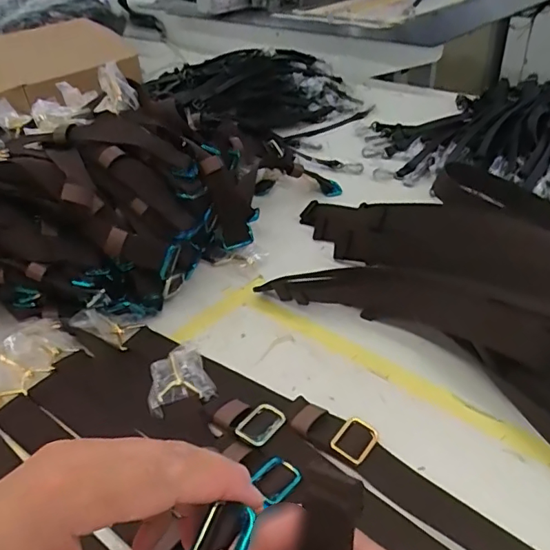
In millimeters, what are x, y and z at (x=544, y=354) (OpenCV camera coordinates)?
(246, 73, 463)

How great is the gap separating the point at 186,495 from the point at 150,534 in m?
0.068

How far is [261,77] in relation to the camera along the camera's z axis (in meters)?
1.075

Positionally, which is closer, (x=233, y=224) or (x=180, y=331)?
(x=180, y=331)

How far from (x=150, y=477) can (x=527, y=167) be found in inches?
28.87

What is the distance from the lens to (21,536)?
0.215m

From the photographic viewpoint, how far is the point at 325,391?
51.2 cm

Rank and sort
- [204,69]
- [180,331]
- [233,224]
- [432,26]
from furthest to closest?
[432,26]
[204,69]
[233,224]
[180,331]

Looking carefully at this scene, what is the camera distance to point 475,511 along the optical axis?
406mm

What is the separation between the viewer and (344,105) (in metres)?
1.109

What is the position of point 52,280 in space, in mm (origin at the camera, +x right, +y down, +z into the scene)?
(-257, 6, 586)

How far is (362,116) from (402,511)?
0.925 metres

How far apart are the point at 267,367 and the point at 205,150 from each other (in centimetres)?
31.3

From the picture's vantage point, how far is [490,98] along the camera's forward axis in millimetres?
981

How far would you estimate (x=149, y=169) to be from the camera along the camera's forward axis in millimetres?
644

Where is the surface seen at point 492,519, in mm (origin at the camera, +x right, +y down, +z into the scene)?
(172, 193, 400)

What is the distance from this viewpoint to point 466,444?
44.9cm

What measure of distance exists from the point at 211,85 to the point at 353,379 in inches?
29.30

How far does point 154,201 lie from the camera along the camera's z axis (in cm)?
64.7

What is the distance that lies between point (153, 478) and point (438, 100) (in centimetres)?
113.4

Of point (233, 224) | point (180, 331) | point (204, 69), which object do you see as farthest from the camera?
point (204, 69)

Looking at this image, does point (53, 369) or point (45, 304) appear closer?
point (53, 369)

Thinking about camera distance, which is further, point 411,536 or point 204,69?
point 204,69
